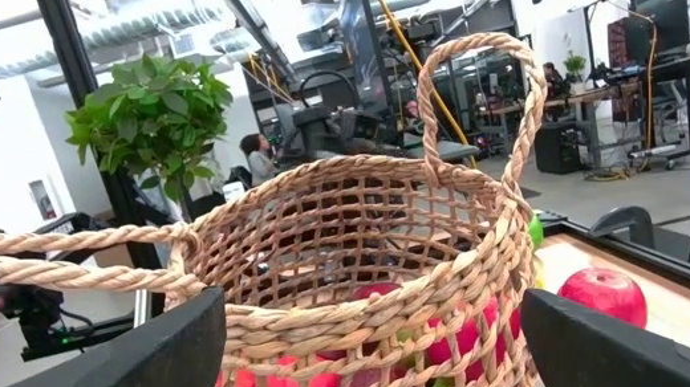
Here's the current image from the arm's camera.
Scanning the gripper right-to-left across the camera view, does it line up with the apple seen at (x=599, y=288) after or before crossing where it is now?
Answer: before
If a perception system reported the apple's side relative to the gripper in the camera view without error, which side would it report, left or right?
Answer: right
